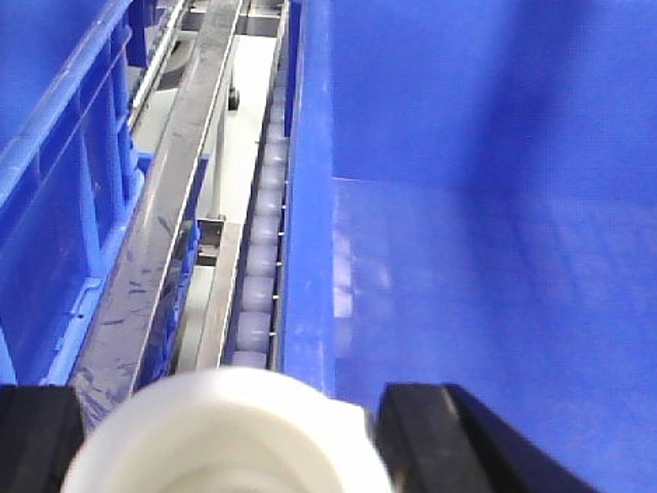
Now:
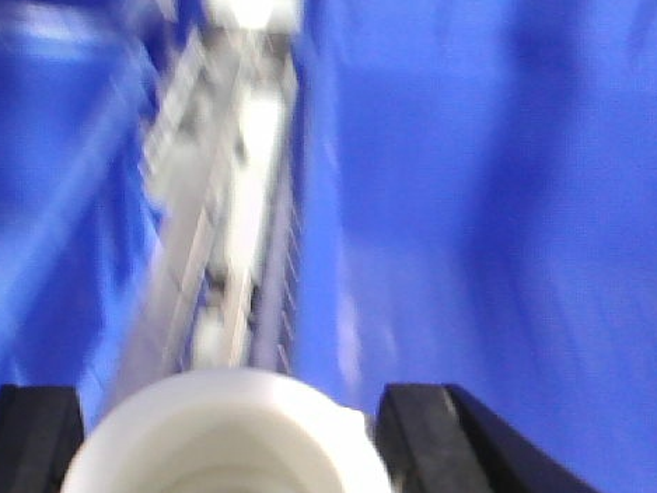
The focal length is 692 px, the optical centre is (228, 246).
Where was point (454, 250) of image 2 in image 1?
[454, 191]
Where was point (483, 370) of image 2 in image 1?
[482, 314]
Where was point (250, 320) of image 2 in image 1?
[239, 263]
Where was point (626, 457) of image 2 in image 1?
[631, 402]
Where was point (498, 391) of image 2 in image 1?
[497, 335]
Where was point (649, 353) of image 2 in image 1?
out of view
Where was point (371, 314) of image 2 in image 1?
[366, 258]
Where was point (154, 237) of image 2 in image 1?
[138, 180]
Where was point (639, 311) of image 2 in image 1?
[647, 253]
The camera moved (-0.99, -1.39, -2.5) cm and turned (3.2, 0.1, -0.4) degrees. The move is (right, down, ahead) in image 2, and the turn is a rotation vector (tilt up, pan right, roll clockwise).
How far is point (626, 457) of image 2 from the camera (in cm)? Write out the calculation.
In image 1: (631, 402)
Lens distortion: small
Without the rotation = (631, 402) rotated by (-3.2, -0.1, 0.4) degrees = (634, 446)
Parallax in y = 446 - 457 = -11 px
Pixels from centre = 446 - 246 = 200 px
Depth = (focal length × move down - pixels from centre × move ahead) / parallax = (692 × (-1.39) - 200 × (-2.5)) / (-11) = (-961.88 - (-500)) / (-11) = -461.88 / (-11) = 42.0 cm
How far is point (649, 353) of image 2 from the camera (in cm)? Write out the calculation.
In image 1: out of view, so can't triangulate
Depth ≈ 48.7 cm
